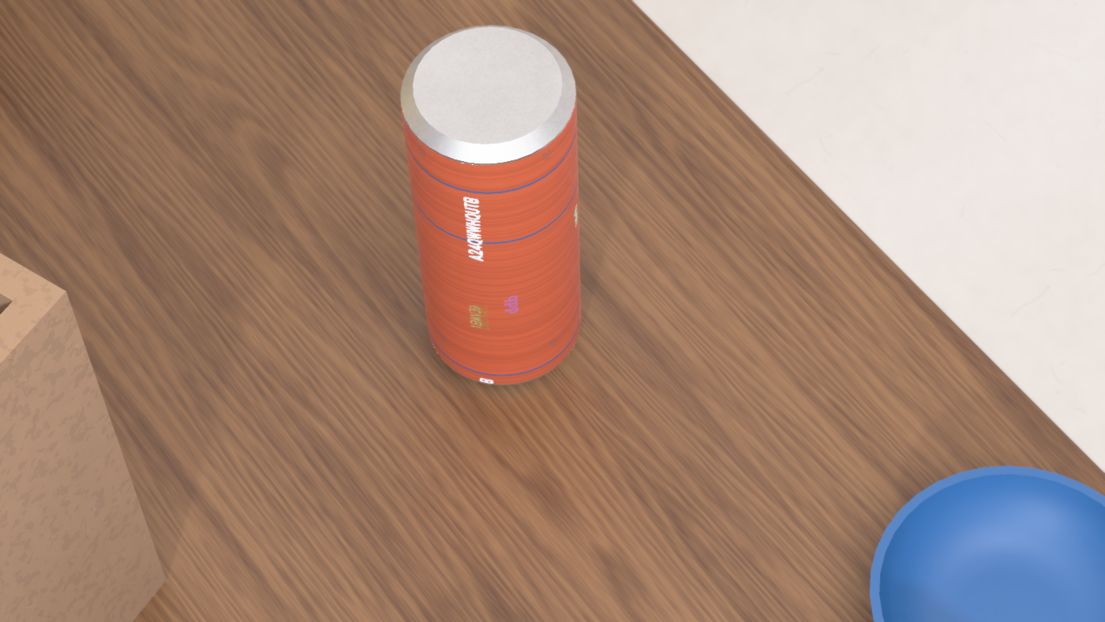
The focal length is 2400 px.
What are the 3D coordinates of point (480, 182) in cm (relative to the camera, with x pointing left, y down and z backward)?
(2.2, -3.8, -71.7)

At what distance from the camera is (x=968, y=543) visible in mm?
775

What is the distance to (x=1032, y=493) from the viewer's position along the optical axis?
77.2cm

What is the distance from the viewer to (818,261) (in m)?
0.844

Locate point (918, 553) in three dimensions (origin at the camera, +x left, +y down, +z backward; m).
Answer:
(-0.117, 0.078, -0.768)

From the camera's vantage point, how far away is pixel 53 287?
0.639m

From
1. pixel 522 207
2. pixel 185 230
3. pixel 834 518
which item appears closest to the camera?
pixel 522 207

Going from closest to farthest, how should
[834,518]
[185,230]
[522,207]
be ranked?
[522,207] < [834,518] < [185,230]

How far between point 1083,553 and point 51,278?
367 mm

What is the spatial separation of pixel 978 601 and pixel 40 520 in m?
0.296

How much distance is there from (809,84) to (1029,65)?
0.188 metres

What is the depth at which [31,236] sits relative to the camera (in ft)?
2.812

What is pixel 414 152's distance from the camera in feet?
2.378

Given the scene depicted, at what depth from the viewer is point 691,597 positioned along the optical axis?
0.773m

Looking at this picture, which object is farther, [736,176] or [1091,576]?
[736,176]

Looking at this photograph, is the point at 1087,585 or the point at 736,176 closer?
the point at 1087,585

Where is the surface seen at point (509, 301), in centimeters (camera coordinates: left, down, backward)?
(1.4, -0.3, -77.1)

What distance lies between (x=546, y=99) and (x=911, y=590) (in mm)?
197

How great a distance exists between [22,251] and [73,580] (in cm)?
17.3

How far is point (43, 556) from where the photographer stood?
698 mm

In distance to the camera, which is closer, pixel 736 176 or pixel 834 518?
pixel 834 518

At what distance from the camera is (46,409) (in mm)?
659

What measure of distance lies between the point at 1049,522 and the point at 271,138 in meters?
0.313
